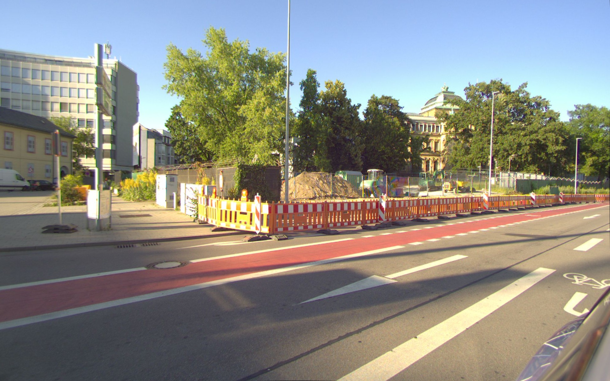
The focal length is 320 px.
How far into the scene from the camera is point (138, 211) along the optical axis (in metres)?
15.2

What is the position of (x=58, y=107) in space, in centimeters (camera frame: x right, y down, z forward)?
(-5299, -1666, 6889)

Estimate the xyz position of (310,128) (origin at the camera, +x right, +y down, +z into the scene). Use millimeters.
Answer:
(1516, -8483, 47743)

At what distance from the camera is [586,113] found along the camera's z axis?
77428 millimetres

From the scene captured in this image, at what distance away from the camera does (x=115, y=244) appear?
8470mm

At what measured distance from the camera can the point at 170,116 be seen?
4811 centimetres

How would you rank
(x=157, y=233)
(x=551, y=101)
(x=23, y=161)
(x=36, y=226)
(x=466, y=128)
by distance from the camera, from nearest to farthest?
(x=157, y=233)
(x=36, y=226)
(x=23, y=161)
(x=551, y=101)
(x=466, y=128)

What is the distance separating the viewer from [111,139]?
75.3 meters

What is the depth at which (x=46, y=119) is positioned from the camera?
54.9 meters

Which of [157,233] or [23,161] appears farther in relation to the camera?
[23,161]

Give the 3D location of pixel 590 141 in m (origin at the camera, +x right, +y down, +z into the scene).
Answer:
(72.16, -10.84, 78.65)

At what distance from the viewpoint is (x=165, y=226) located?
11030 mm

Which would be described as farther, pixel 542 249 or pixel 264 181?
pixel 264 181

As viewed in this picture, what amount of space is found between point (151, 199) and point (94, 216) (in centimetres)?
1285

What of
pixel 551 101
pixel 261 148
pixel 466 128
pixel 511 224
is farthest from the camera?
pixel 466 128

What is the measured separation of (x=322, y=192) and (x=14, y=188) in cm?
3745

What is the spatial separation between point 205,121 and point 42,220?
42.4 meters

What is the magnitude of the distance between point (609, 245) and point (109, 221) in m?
15.8

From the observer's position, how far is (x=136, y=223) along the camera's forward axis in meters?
11.6

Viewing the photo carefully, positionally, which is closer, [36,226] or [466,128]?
[36,226]

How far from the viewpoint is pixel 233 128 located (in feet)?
142

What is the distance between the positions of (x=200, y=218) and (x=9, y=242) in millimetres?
5520

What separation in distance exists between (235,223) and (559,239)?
32.2 feet
